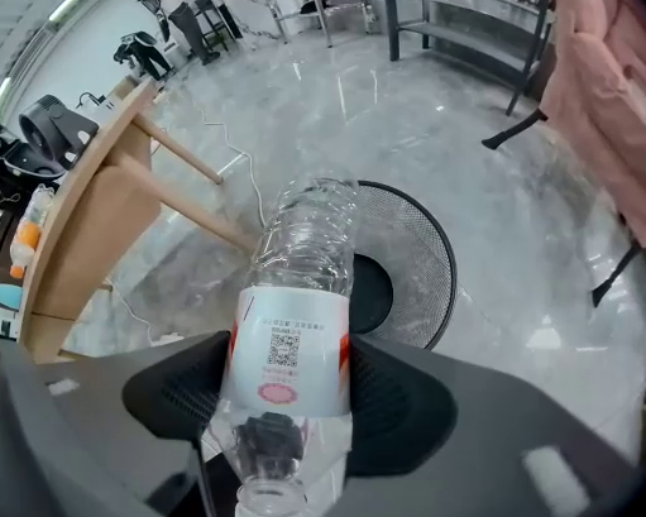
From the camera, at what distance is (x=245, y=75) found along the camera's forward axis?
1.001 metres

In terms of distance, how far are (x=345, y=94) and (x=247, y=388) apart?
1.015 metres

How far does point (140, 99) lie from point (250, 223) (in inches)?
17.78

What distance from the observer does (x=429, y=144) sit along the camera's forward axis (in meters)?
0.548

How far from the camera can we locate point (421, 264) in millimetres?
459

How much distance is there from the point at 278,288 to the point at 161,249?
0.850 meters

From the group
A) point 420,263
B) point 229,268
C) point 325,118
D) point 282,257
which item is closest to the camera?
point 282,257

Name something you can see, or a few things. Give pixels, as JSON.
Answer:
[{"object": "clear empty plastic bottle", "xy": [298, 302]}, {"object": "black mesh trash bin", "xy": [406, 259]}]

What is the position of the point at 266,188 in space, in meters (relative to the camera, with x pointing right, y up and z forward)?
(-0.191, 0.239, 0.606)

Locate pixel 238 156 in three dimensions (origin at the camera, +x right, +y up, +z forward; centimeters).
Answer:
(-35.0, 43.9, 69.1)

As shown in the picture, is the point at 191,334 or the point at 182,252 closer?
the point at 191,334

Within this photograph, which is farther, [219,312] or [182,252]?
[182,252]

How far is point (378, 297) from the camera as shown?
0.449 meters

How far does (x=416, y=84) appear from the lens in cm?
64.7

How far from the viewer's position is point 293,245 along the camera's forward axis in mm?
94

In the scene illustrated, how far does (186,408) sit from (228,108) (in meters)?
1.368

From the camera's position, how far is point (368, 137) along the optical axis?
596 millimetres

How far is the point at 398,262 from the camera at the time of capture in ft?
1.542
